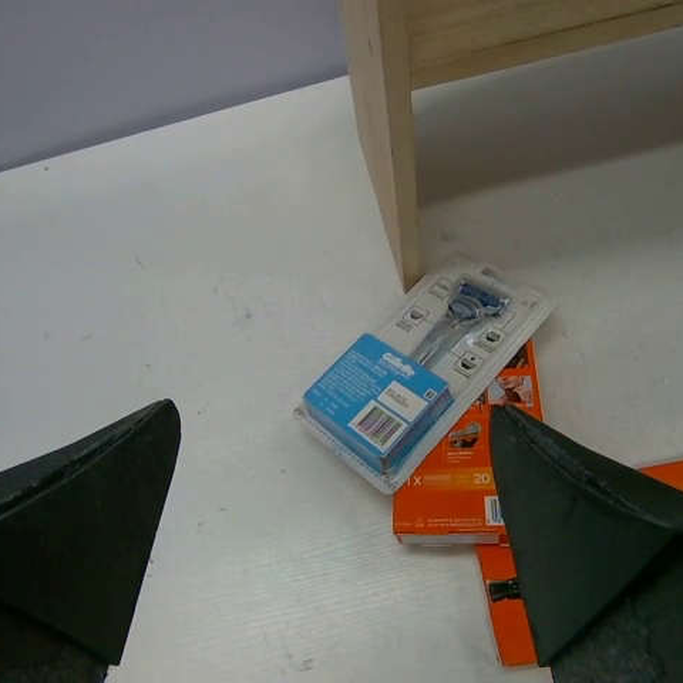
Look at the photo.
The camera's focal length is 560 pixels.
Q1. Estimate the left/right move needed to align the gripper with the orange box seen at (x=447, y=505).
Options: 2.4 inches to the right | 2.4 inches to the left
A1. 2.4 inches to the right

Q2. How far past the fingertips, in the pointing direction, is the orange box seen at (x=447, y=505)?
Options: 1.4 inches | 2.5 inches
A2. 2.5 inches

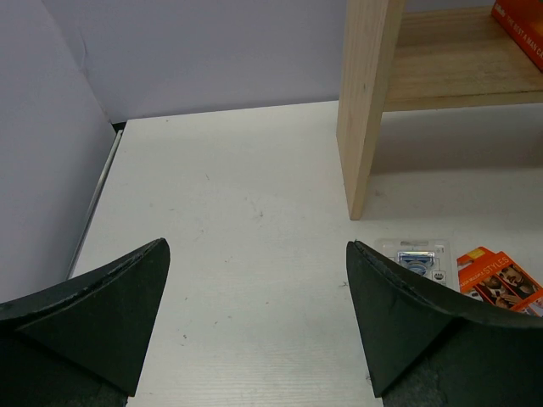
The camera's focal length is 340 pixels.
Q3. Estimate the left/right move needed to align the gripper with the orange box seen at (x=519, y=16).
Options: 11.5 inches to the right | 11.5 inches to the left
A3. 11.5 inches to the right

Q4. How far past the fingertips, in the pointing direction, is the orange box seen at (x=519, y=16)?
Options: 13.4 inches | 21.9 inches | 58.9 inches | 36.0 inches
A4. 13.4 inches

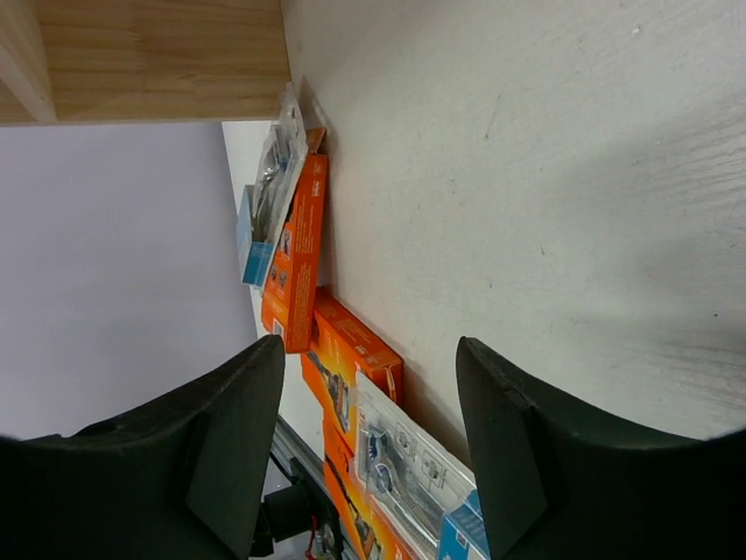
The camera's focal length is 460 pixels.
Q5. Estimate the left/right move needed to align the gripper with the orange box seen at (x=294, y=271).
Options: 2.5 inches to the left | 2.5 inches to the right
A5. 2.5 inches to the left

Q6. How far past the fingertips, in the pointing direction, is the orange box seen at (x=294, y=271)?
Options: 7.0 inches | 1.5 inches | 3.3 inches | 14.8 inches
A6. 7.0 inches

